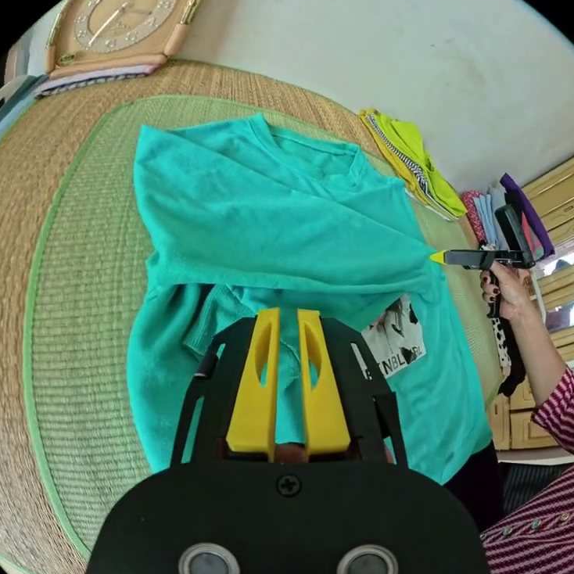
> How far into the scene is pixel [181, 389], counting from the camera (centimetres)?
14.2 centimetres
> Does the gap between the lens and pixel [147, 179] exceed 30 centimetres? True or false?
false
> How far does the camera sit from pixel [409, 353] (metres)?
0.284 metres
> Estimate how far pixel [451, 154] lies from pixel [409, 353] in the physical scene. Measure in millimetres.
1086 millimetres
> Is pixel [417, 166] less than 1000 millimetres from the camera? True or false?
true
